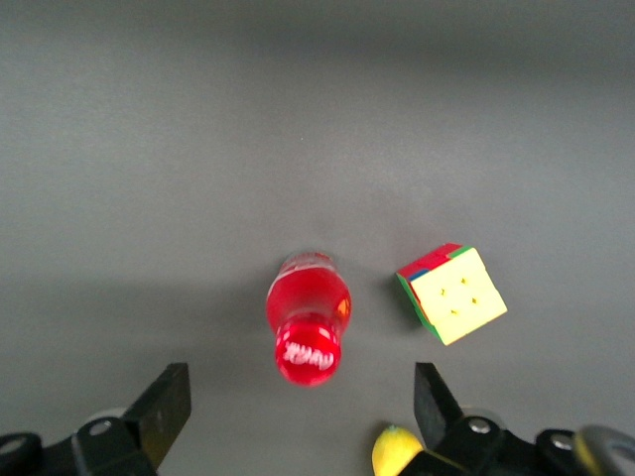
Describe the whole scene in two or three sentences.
A red bottle with white lettering on its cap sits on a plain grey surface, with a puzzle cube showing mostly yellow, red and green to its right. A yellow object that looks like a lemon is at the bottom, next to the right-hand part of a black gripper. The rest of the surface is empty, with soft shadows across it.
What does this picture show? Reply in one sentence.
It shows a red bottle, a colourful puzzle cube and a partly hidden yellow object on a grey surface, seen from a camera beside a black gripper.
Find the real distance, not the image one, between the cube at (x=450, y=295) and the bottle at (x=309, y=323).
16.5cm
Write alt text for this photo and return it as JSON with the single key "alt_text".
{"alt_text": "A red bottle, a puzzle cube and a small yellow object on a plain grey surface, with black gripper fingers at the bottom edge."}
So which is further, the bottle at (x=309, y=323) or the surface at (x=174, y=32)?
the surface at (x=174, y=32)
